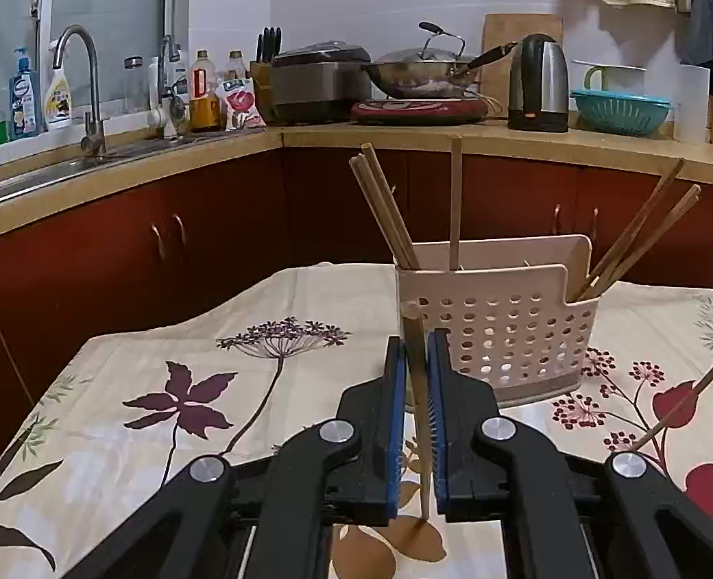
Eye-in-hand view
**Question:** Depth of the pink perforated utensil holder @ [500, 324] from the viewer? Answer in centimeters.
**Answer:** 33.0

**Question:** I need to know: is the red-cabinet counter @ [137, 194] nearer the camera than the table @ [151, 399] is?
**Answer:** No.

**Question:** Tell me the distance between the camera and the spot at pixel [576, 105]. Answer in centimeters.
**Answer:** 96.8

**Question:** Does the spot at pixel [659, 278] appear deeper in the image than the spot at pixel [365, 334]?
**Answer:** Yes.

**Question:** Tell me the distance between the camera and the spot at pixel [152, 92]. Answer in centimeters.
**Answer:** 117.7

**Question:** Please tell me the depth of the spot at pixel [384, 14] as seen from the camera. Answer in centimeters.
**Answer:** 126.4

**Question:** How far away from the viewer does the spot at pixel [556, 188] sit? Answer in centimeters.
**Answer:** 71.0

**Question:** Depth to the spot at pixel [697, 42], please. Answer in centimeters.
**Answer:** 69.6

